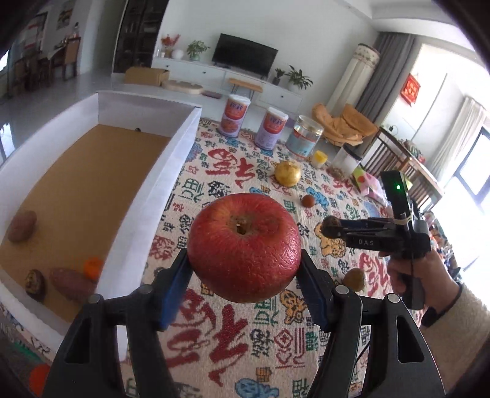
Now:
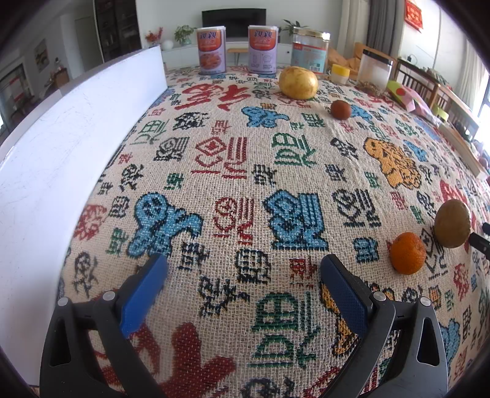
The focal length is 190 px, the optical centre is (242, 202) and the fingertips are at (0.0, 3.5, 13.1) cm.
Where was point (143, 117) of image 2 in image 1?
[182, 170]
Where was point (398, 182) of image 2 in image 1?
[328, 253]
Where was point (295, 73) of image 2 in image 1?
[289, 171]
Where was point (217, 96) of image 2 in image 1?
[234, 169]
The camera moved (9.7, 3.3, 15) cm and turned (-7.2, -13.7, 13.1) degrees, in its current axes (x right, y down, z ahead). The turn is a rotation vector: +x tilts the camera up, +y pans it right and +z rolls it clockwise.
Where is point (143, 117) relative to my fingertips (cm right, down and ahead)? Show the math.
Match in image 1: (182, 170)
Lens distortion: too large to triangulate
Depth by eye ≈ 23.5 cm
Right of the camera ≈ -14.9 cm
Down from the camera ≈ -12.8 cm
From the fingertips = (right, down, depth) − fingertips = (-14.9, -12.8, 23.5) − (0.0, 3.5, 13.1) = (-14.9, -16.3, 10.4) cm
Between the fingers? no
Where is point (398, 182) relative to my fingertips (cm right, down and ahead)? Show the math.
Match in image 1: (328, 253)
Lens distortion: too large to triangulate
Depth by eye ≈ 15.4 cm
Right of the camera ≈ 17.0 cm
Down from the camera ≈ -2.3 cm
From the fingertips = (right, down, depth) − fingertips = (17.0, -2.3, 15.4) − (0.0, 3.5, 13.1) = (17.0, -5.8, 2.3) cm
Between the fingers? no
